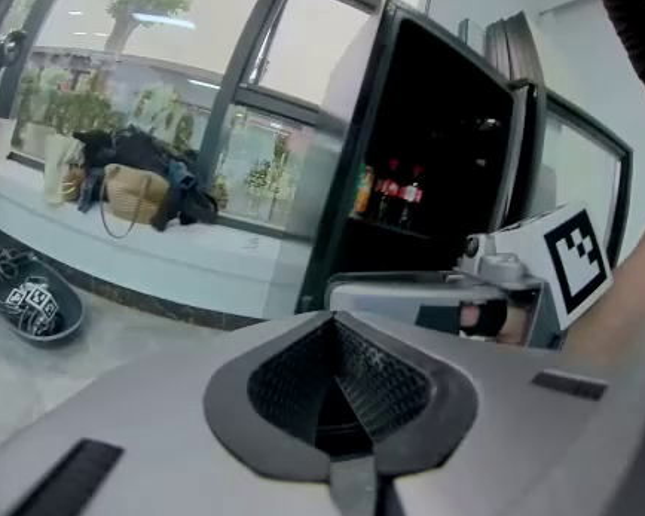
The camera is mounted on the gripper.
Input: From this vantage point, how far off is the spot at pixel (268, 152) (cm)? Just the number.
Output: 101.8
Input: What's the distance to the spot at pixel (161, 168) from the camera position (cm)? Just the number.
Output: 67.8
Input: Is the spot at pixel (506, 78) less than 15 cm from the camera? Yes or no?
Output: No.
